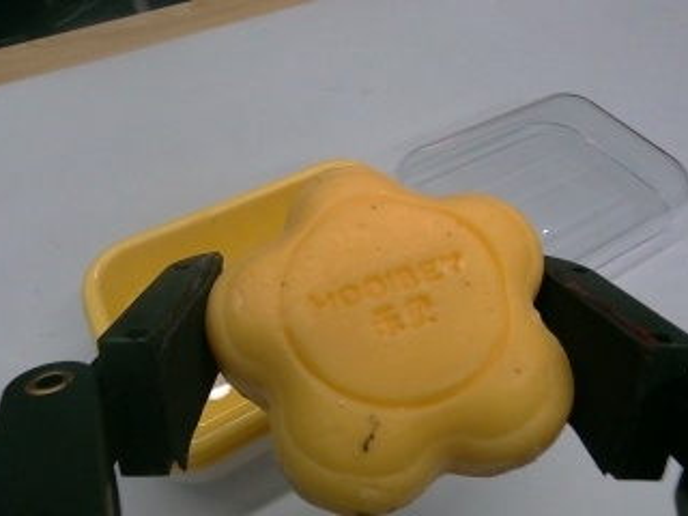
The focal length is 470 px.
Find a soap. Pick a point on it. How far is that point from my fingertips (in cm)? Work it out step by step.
Where the fingertips would meet: pixel (366, 289), depth: about 11.4 cm
Soap: pixel (381, 338), depth: about 6.8 cm
Forward = object depth - fingertip depth = 6.8 - 11.4 = -4.6 cm
Right of the fingertips: about -0.2 cm
Down from the fingertips: about 0.4 cm
Straight-line distance = sqrt(forward^2 + right^2 + down^2) = sqrt((-4.6)^2 + (-0.2)^2 + 0.4^2) = 4.6 cm
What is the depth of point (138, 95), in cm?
29.6
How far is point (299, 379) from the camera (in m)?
0.07
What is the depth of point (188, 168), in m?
0.26
